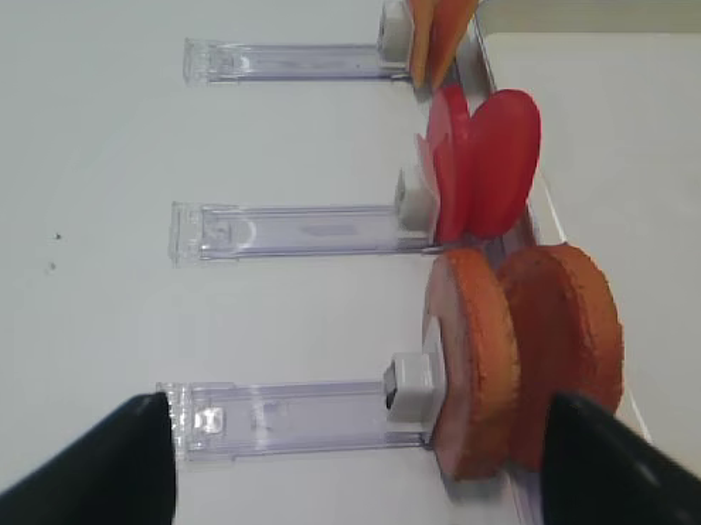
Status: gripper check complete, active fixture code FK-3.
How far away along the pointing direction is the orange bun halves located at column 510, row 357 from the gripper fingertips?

11.7cm

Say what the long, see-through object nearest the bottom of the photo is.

It is a clear plastic strip, like a rail, with a white block on it.

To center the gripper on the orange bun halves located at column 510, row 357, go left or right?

right

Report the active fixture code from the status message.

FK-3

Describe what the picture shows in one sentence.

Orange-brown, red and orange pieces stand in pairs at the ends of three clear plastic strips on a white surface, with dark gripper fingers at the bottom corners.

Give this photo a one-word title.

Rails

